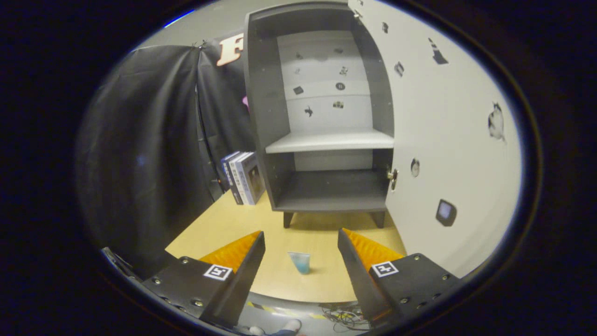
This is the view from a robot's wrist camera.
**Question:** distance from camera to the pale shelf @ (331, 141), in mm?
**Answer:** Approximately 374 millimeters.

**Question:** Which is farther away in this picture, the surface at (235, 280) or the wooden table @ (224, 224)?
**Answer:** The wooden table @ (224, 224).

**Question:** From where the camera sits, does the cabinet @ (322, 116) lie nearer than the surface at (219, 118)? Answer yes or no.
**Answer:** Yes.

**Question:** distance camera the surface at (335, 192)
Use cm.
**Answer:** Approximately 50 centimeters.

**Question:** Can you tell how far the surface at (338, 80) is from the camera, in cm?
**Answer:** Approximately 51 centimeters.

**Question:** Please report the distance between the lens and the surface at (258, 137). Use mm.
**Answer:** Approximately 369 millimeters.

